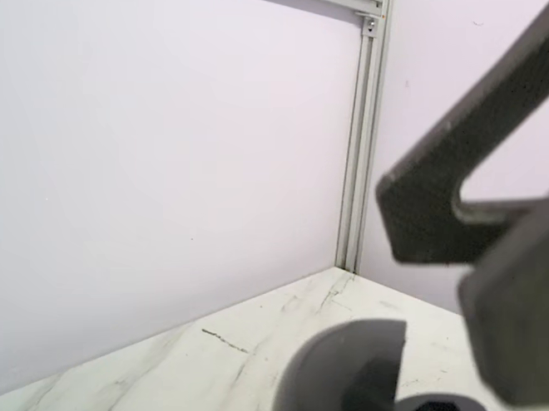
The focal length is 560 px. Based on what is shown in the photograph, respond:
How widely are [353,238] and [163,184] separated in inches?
14.70

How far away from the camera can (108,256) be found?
0.645 metres

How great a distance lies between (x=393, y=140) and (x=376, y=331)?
0.806 m

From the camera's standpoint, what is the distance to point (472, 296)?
60 millimetres

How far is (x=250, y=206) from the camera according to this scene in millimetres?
776

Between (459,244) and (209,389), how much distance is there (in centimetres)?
51.2

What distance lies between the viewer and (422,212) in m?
0.097

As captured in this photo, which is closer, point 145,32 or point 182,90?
point 145,32

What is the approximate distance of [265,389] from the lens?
0.580 m

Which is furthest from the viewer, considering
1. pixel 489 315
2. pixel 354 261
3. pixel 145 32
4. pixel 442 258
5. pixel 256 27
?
pixel 354 261

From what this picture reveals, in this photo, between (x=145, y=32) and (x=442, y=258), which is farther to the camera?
(x=145, y=32)

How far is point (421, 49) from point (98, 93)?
458 mm

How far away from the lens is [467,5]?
76.6cm

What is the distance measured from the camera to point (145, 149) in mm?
641

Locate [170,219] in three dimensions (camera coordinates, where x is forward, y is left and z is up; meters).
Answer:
(0.687, 0.104, -0.014)

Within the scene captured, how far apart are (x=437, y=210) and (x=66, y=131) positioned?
52.8 centimetres

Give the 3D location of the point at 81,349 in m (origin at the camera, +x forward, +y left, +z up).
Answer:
(0.650, 0.179, -0.135)

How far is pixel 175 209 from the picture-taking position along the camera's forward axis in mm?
691

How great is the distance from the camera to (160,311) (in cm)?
71.0

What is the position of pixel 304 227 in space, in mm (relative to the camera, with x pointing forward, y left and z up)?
(869, -52, -31)

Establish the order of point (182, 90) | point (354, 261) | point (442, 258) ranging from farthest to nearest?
point (354, 261)
point (182, 90)
point (442, 258)

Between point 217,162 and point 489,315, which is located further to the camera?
point 217,162

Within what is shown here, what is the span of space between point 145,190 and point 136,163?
31mm
